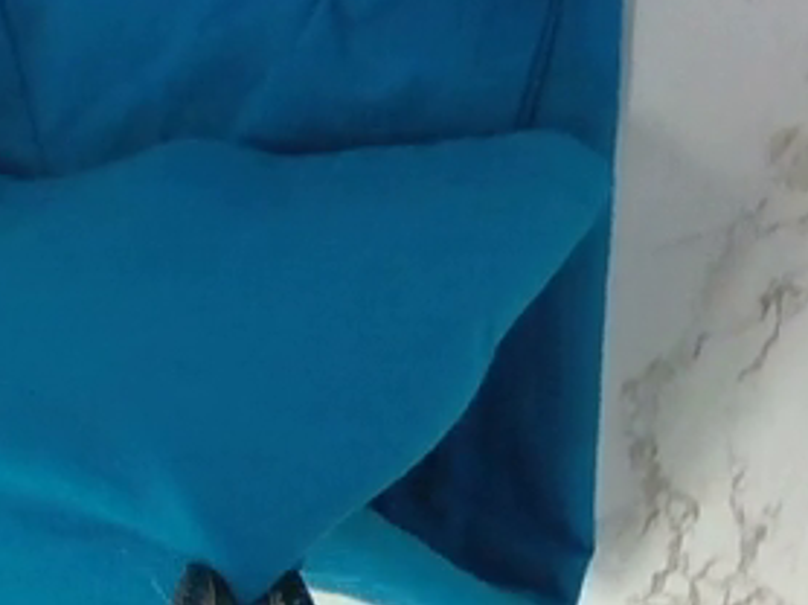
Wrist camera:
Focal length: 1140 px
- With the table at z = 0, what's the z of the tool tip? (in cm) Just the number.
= 15.8
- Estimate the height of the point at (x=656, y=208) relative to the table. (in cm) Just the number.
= 0.0
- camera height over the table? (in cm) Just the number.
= 27.3
